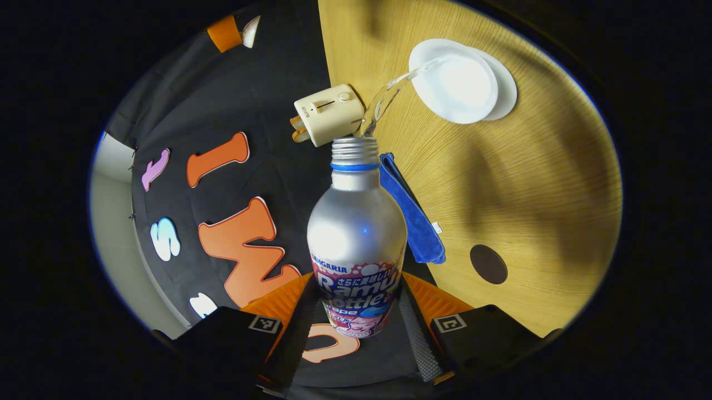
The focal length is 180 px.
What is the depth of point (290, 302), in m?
0.090
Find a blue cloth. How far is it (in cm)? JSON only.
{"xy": [424, 253], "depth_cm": 34.4}
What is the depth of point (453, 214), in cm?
23.5
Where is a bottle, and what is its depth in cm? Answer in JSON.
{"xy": [357, 232], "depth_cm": 8.6}
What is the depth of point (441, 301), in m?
0.086
